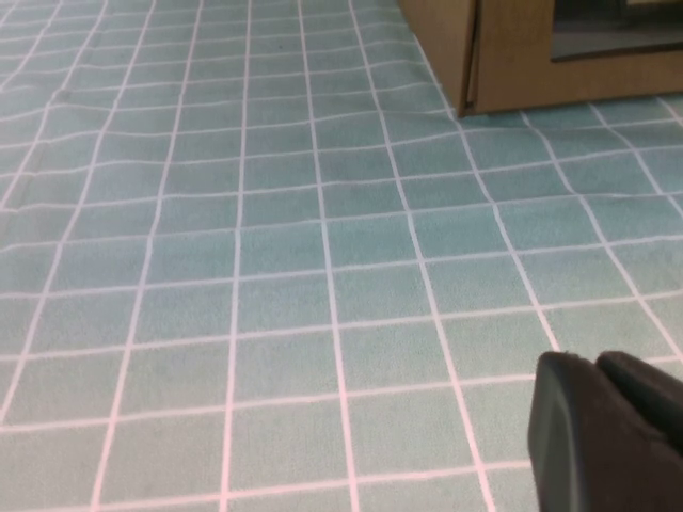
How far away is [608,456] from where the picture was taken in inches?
3.21

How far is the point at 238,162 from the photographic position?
411 millimetres

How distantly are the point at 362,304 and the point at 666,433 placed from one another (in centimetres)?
22.5

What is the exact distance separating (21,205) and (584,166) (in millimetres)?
333

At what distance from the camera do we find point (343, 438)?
0.26m

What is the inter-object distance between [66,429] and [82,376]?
0.03 meters

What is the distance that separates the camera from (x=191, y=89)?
19.31 inches

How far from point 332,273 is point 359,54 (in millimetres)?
261

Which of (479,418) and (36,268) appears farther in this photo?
(36,268)

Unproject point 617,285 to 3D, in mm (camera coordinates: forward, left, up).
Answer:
(311, -135, -10)

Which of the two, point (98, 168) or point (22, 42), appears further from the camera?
point (22, 42)

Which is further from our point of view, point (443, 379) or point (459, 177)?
point (459, 177)

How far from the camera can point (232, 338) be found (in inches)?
11.72

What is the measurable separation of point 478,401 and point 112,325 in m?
0.17

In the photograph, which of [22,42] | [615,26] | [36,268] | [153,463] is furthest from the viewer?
[22,42]

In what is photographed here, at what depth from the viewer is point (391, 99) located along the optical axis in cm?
46.3

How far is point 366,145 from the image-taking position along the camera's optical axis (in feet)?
1.37

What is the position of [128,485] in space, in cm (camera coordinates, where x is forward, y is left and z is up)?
(24.5, 7.7, -8.3)

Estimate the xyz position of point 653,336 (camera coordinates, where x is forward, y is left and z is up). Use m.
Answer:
(0.287, -0.140, -0.032)

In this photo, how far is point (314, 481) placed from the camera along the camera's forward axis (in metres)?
0.24

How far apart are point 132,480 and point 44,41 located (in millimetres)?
464

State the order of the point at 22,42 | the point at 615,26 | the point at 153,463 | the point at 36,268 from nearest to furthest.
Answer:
1. the point at 153,463
2. the point at 36,268
3. the point at 615,26
4. the point at 22,42

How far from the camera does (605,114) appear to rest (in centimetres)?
43.0
